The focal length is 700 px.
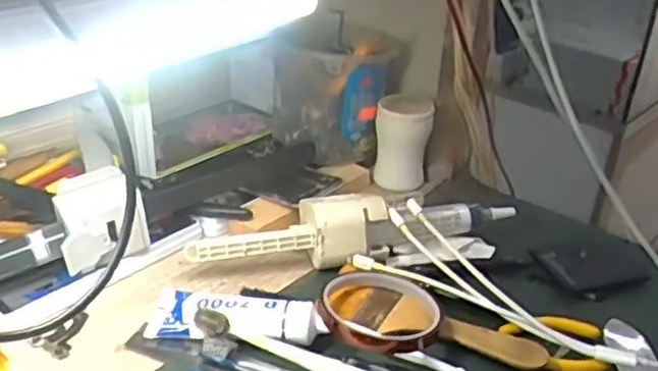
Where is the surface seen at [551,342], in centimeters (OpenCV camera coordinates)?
(15.6, 11.0, 49.0)

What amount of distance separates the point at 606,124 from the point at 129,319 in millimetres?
1185

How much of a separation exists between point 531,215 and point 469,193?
65 mm

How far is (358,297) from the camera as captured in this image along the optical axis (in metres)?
0.53

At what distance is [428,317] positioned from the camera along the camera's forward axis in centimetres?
51.2

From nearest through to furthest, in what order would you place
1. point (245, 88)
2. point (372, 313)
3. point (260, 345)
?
point (260, 345) < point (372, 313) < point (245, 88)

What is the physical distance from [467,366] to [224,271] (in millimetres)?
216

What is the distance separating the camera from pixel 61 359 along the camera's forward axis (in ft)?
1.55

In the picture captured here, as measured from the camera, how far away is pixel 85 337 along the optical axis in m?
0.49

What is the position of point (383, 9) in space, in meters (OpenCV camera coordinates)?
(0.057, -0.183, 0.729)

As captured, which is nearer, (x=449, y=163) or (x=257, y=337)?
(x=257, y=337)

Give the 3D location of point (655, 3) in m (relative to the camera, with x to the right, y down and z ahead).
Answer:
(0.571, -0.318, 1.222)

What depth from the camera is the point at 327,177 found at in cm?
65.9

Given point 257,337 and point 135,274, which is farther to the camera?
point 135,274

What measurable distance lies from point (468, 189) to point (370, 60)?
168mm

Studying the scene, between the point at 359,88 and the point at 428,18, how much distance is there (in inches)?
3.73

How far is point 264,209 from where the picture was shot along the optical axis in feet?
2.02

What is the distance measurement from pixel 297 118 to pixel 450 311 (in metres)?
0.26

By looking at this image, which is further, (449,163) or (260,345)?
(449,163)

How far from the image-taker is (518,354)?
47.1cm

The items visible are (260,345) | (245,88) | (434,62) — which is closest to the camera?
(260,345)

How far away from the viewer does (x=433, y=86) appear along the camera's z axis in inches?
27.38

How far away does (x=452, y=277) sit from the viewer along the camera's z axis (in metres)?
0.53
